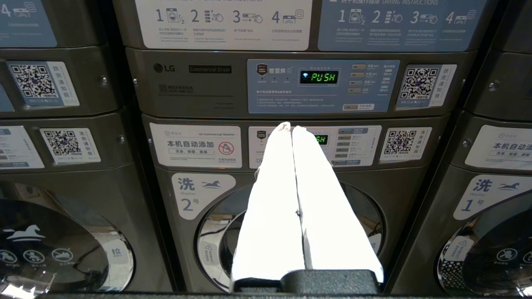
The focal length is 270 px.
Q: Length of the control panels (longest side)? (in centimetres)
A: I'd guess 27.8 cm.
Q: From this vantage point, how far off is the control panels? (in centimetres)
A: The camera is 50.7 cm from the control panels.
Q: Is the control panels's width under 15 cm?
A: Yes.
